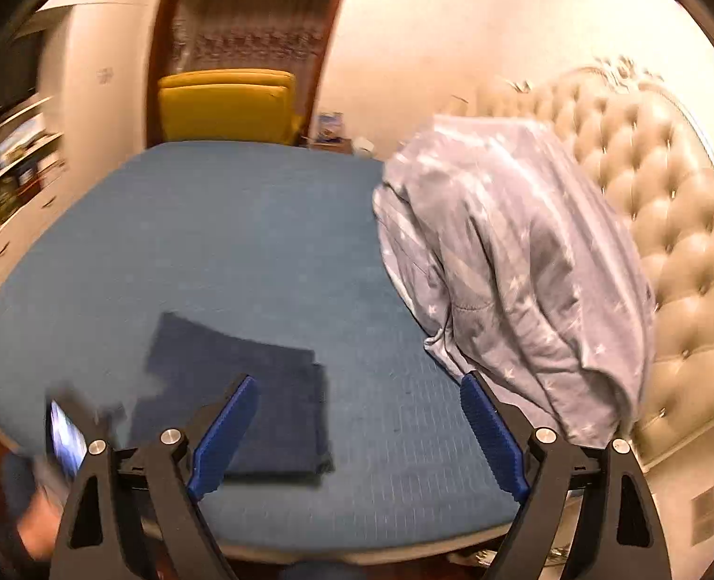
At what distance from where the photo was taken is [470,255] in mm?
539

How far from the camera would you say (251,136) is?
1.525 metres

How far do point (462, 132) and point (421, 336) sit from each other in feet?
2.328

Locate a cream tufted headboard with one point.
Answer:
(665, 214)

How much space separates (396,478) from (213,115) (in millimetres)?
1885

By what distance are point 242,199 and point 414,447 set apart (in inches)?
37.11

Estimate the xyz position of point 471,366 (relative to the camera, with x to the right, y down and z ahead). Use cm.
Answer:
(24.8, 16.3, 57.7)

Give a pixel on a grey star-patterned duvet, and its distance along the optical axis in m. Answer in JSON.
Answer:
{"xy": [510, 271], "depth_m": 0.511}

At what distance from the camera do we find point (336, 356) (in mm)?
584

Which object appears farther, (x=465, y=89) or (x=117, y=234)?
(x=465, y=89)

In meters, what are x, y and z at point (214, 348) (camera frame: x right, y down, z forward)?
(-0.260, 0.105, 0.473)

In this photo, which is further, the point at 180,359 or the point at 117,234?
the point at 117,234

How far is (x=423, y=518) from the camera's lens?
368mm

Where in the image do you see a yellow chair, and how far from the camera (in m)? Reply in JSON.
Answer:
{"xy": [228, 106], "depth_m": 1.306}

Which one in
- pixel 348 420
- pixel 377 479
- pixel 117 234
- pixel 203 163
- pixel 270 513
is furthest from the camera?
pixel 203 163

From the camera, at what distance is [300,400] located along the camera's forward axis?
0.442 meters

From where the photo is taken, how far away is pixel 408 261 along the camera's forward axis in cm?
75.6

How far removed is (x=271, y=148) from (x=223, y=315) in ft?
4.049

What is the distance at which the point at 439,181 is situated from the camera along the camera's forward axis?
2.198 ft

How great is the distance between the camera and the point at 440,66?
170.7 cm
